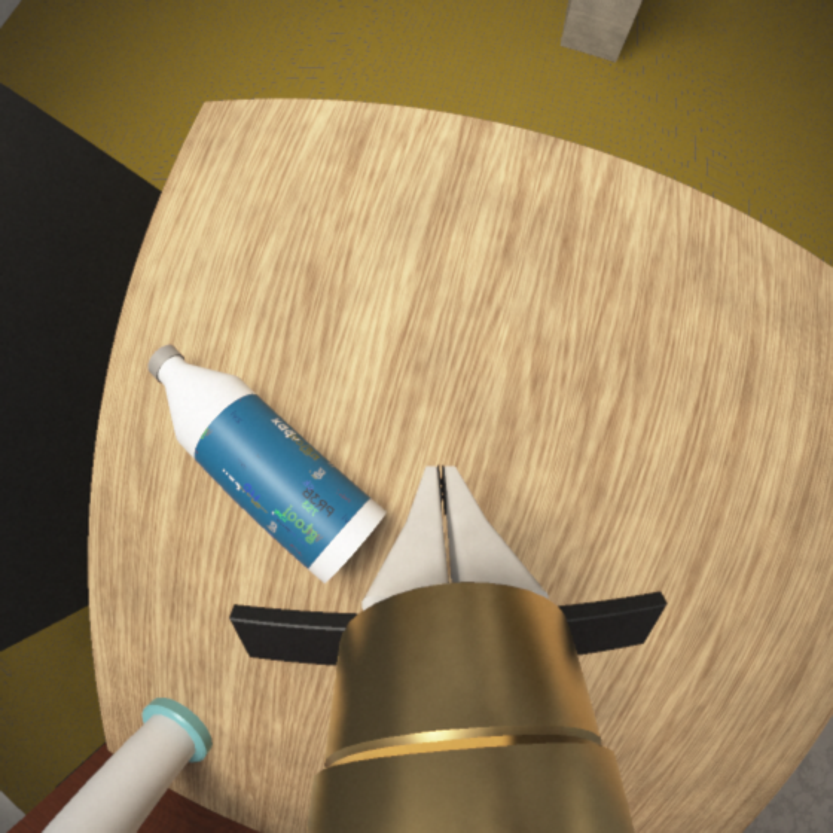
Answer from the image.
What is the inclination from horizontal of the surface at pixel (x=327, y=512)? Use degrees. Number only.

32

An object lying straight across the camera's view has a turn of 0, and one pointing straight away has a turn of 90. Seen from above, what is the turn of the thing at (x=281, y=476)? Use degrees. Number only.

40

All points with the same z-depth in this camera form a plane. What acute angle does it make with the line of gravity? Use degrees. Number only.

85

